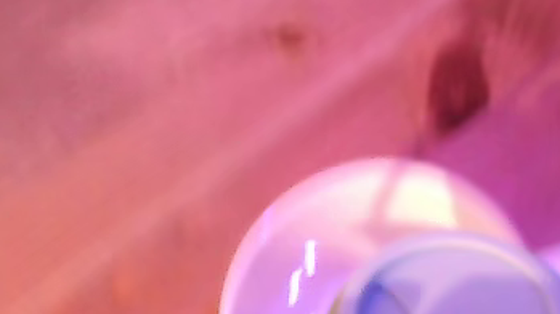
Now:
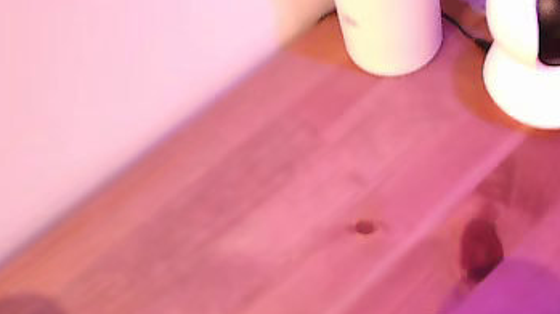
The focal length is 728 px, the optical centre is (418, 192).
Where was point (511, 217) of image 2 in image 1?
[504, 45]
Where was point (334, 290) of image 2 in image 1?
[235, 123]
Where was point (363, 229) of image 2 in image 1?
[287, 38]
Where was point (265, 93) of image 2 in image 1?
out of view
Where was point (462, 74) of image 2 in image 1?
out of view
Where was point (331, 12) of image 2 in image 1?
out of view
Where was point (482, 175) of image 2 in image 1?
out of view
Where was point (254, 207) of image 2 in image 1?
out of view
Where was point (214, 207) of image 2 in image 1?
out of view
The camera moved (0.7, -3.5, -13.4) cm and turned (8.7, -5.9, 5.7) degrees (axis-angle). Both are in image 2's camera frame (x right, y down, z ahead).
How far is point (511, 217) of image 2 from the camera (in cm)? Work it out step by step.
Match in image 1: (504, 45)
Lens distortion: small
Without the rotation = (504, 45) rotated by (-8.7, 5.9, -5.7) degrees = (569, 144)
Disparity in y = 144 - 217 = -73 px
Pixels from centre = 144 - 192 = -48 px
Depth = (focal length × move down - pixels from centre × move ahead) / disparity = (728 × (-3.5) - (-48) × (-13.4)) / (-73) = (-2548 - 643.2) / (-73) = -3191.2 / (-73) = 43.7 cm
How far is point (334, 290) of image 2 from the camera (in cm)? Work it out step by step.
Match in image 1: (235, 123)
Lens distortion: small
Without the rotation = (235, 123) rotated by (-8.7, 5.9, -5.7) degrees = (313, 248)
Disparity in y = 248 - 290 = -42 px
Pixels from centre = 248 - 192 = 56 px
Depth = (focal length × move down - pixels from centre × move ahead) / disparity = (728 × (-3.5) - 56 × (-13.4)) / (-42) = (-2548 - (-750.4)) / (-42) = -1797.6 / (-42) = 42.8 cm
